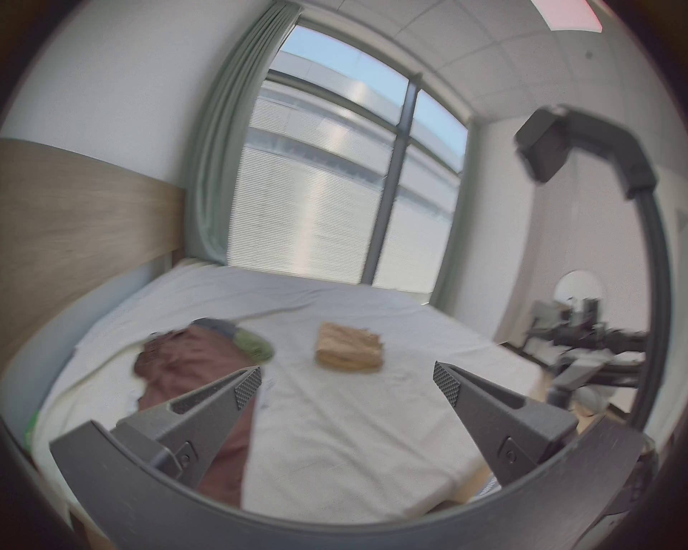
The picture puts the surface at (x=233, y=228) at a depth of 1.23 m.
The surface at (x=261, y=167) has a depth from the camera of 1.21 m.
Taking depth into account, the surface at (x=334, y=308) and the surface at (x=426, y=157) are 1.99 m apart.
